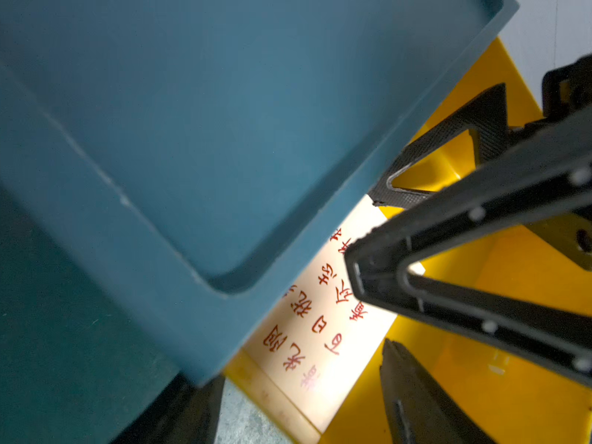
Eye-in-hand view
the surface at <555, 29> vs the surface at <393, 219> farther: surface at <555, 29>
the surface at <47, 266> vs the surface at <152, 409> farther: surface at <47, 266>
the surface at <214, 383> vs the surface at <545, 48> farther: surface at <545, 48>
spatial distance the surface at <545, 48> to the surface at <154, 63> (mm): 633
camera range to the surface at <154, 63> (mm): 49
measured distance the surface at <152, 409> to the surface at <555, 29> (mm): 667
